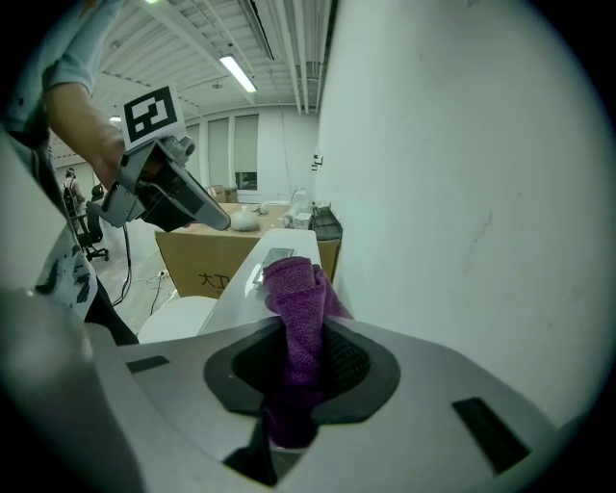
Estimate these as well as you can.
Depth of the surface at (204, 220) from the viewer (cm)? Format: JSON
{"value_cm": 15.7}
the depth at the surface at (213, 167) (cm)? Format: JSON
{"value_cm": 354.1}
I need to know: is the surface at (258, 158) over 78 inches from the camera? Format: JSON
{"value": true}
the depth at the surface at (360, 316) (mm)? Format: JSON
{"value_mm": 273}
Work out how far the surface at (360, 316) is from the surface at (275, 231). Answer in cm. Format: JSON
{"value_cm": 27.4}
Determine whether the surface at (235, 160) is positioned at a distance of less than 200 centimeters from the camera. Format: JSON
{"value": false}
